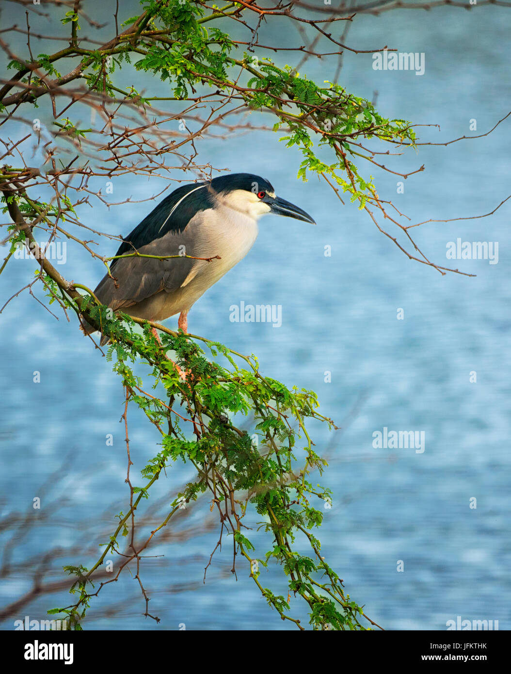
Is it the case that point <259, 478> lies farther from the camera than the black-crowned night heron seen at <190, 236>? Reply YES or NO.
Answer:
NO.
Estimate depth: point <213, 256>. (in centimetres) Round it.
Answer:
Depth: 173 centimetres.
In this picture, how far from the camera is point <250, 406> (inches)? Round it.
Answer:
It's about 56 inches away.
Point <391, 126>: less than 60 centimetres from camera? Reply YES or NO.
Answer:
NO.
